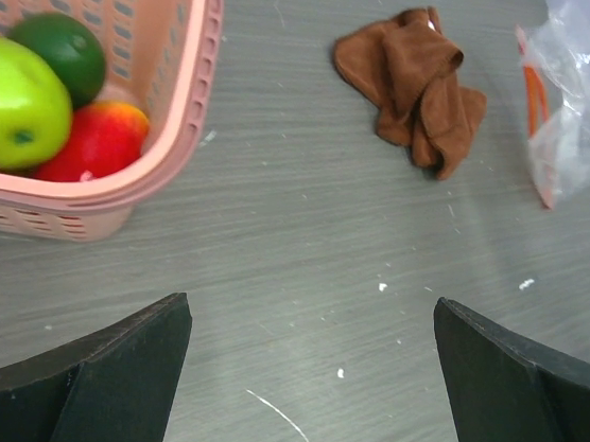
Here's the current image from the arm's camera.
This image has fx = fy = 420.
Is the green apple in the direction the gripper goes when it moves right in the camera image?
no

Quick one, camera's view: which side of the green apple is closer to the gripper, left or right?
right

